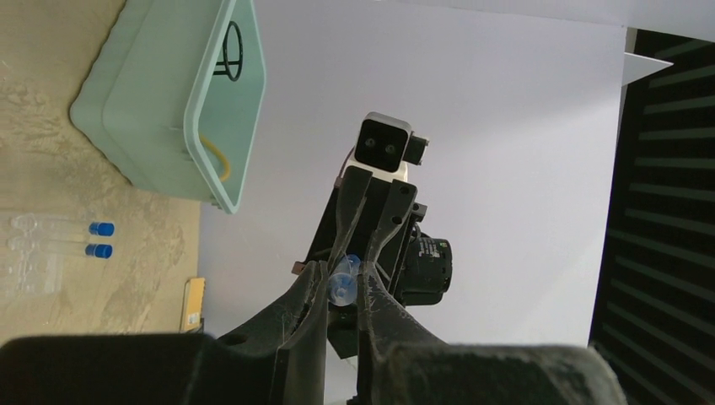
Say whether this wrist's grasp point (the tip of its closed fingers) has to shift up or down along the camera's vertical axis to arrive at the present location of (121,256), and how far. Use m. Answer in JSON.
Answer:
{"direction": "down", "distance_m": 0.046}

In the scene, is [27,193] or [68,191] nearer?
[27,193]

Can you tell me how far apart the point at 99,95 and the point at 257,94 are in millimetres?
275

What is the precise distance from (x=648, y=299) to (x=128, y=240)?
2576mm

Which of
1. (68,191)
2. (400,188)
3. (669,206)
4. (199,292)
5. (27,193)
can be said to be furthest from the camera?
(669,206)

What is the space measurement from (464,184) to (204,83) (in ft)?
1.921

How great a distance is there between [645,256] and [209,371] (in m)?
2.689

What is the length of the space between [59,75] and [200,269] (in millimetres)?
518

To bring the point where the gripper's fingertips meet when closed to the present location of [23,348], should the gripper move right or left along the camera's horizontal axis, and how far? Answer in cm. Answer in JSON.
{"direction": "left", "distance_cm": 2.2}

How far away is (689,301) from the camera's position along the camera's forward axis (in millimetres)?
1841

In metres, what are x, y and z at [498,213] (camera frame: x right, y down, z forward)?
(0.306, 0.018, 0.816)

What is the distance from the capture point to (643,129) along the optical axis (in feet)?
7.021

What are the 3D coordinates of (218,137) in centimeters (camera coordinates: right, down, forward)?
(-23.6, -11.1, 59.0)

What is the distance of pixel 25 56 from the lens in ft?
1.084

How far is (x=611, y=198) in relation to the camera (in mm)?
2377

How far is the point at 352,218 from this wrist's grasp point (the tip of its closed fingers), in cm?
10.5

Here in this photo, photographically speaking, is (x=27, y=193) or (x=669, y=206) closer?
(x=27, y=193)

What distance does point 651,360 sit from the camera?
2032 mm

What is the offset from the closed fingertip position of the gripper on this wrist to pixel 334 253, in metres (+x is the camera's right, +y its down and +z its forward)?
(-0.010, 0.004, 0.072)

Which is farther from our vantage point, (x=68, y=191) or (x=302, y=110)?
(x=302, y=110)

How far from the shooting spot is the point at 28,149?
340mm

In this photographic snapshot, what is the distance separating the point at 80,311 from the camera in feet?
1.410

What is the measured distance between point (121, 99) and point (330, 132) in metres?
0.450

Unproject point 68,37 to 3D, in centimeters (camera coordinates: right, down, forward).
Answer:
(-31.1, -17.8, 37.8)

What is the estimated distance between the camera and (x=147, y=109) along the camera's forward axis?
375 millimetres

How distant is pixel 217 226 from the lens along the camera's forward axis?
0.798 meters

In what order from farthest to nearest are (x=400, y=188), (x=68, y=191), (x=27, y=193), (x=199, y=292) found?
(x=199, y=292) > (x=68, y=191) > (x=27, y=193) > (x=400, y=188)
